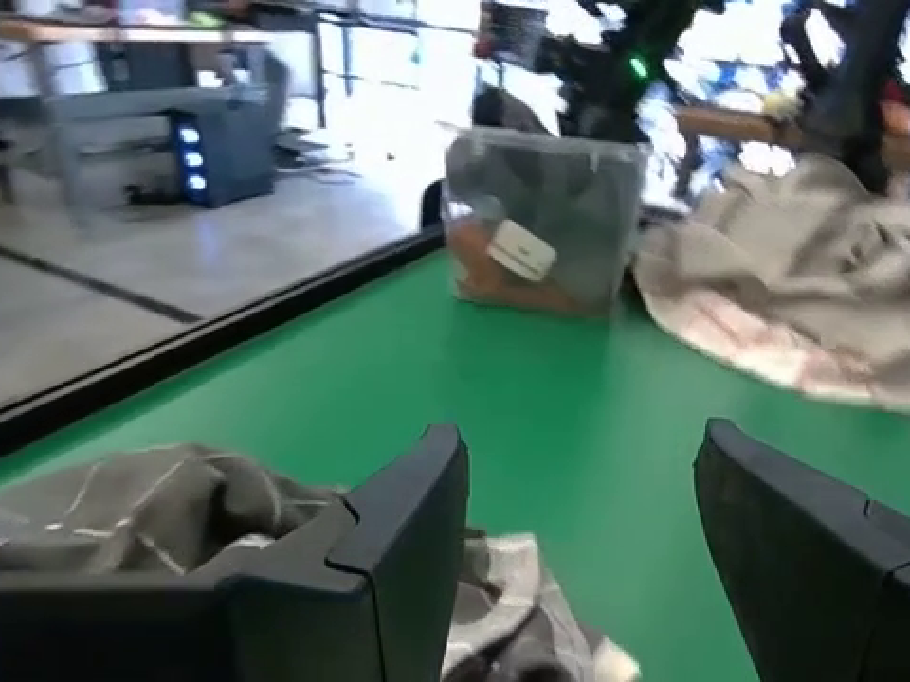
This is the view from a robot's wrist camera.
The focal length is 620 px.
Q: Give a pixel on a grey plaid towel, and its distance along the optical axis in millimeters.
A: [101, 512], 191 millimeters
